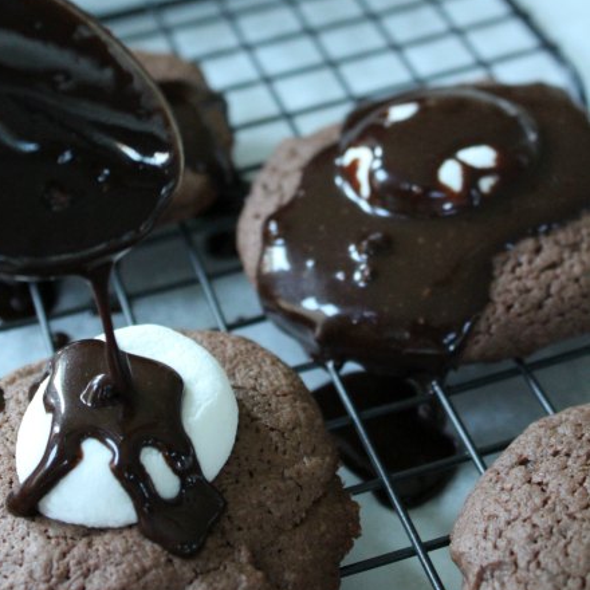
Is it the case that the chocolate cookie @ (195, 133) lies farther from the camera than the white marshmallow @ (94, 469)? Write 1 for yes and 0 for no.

1

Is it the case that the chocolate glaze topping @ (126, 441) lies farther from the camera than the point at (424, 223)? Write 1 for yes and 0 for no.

0

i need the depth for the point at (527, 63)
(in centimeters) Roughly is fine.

40 cm

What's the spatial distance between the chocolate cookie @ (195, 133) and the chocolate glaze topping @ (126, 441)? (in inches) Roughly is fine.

4 in

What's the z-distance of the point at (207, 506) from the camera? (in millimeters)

288 mm

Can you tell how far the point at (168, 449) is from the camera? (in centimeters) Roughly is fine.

29 cm

